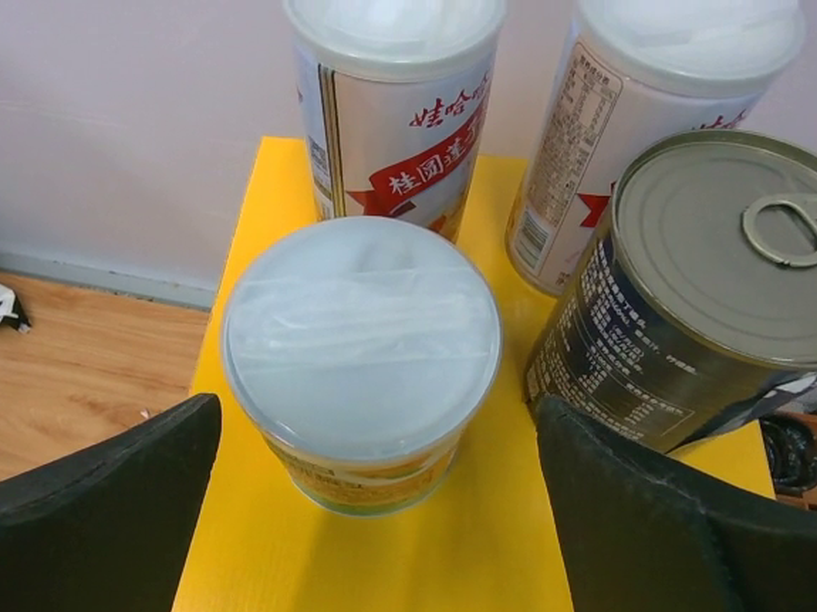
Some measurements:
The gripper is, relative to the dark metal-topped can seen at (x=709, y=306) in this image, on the left.
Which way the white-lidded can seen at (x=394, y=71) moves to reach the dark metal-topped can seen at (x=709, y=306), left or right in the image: right.
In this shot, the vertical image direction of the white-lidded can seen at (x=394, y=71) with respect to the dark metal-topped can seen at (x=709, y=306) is up.
